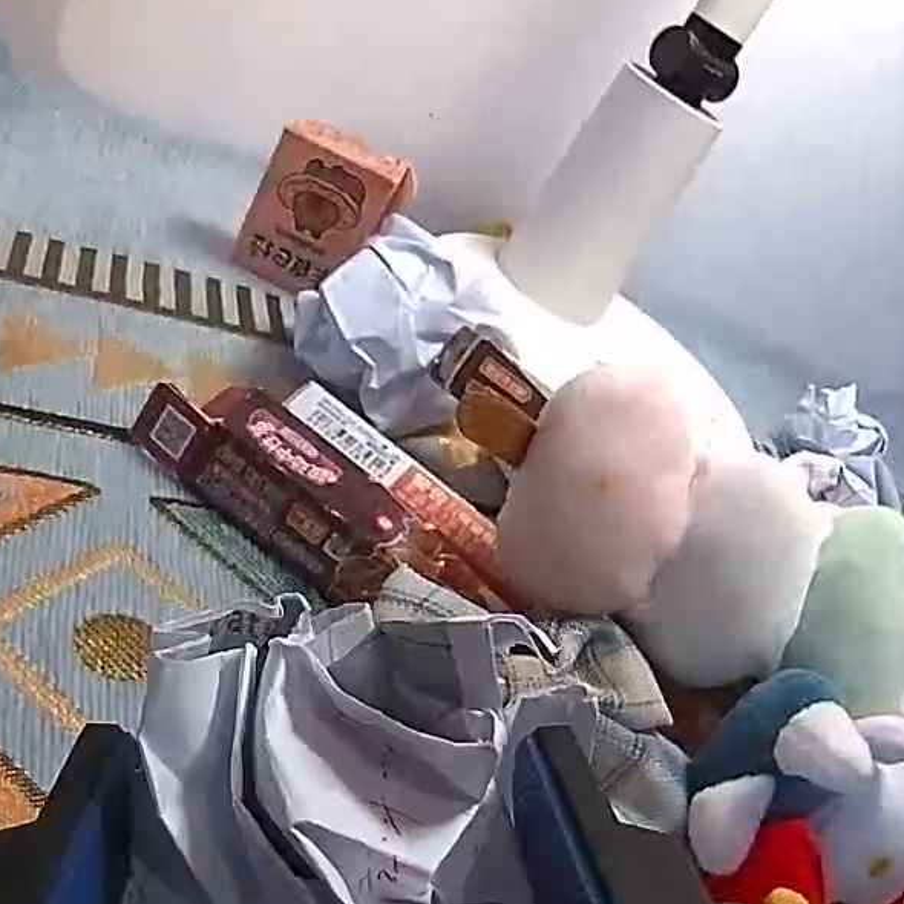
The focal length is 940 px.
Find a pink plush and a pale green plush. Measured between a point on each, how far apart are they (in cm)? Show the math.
Pink plush: at (599, 495), depth ≈ 18.6 cm
Pale green plush: at (863, 633), depth ≈ 18.6 cm
Difference in the image plane ≈ 7.2 cm
Depth difference = 18.6 − 18.6 = 0.0 cm
Total distance = √(difference in the image plane² + depth difference²) = √(7.2² + 0.0²) = 7.2 cm
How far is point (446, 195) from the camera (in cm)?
41.5
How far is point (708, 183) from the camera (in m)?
0.43
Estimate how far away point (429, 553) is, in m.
0.21
